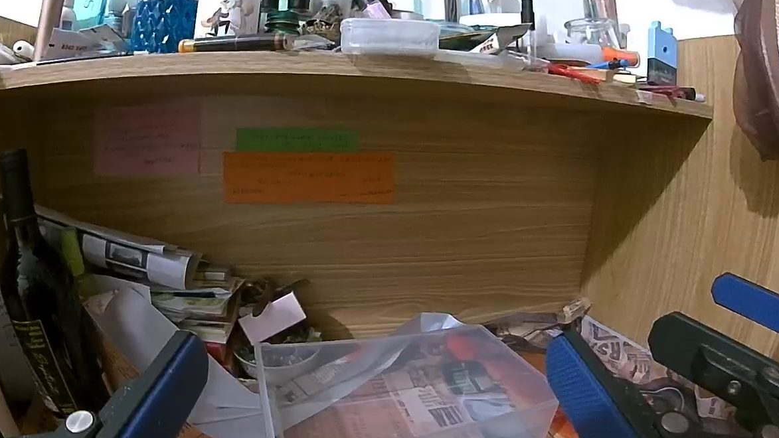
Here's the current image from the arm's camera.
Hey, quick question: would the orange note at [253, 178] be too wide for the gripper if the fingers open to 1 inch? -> yes
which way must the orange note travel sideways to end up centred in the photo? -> right
